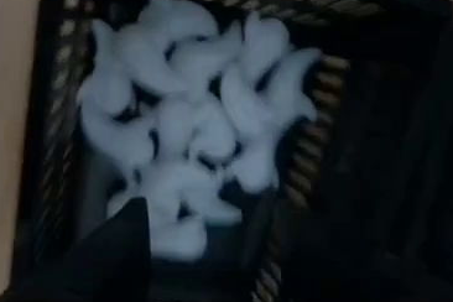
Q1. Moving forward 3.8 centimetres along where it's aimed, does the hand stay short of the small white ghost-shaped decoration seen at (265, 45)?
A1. Yes

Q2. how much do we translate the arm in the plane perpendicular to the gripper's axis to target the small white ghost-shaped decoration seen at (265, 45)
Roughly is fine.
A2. 2 centimetres to the right; 4 centimetres up

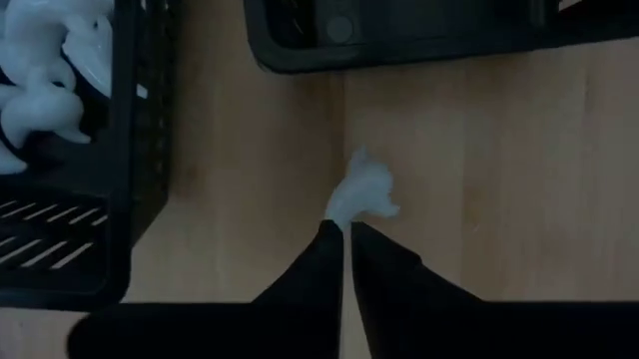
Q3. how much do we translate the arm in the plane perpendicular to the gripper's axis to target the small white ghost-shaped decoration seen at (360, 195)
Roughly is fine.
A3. 0 centimetres to the right; 1 centimetre up

